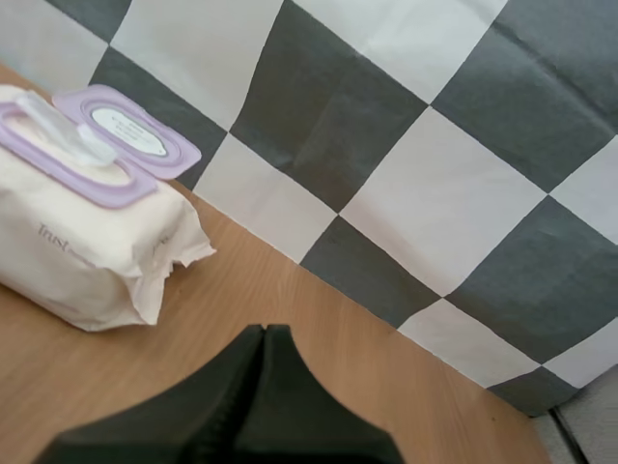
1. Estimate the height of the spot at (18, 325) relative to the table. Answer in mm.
0
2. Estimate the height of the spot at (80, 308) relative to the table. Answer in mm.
19
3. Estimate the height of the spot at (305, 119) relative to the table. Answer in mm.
144
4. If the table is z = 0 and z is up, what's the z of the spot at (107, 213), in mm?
75
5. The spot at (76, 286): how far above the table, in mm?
34
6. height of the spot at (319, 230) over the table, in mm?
47
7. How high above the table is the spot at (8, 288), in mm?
0
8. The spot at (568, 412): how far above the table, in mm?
51
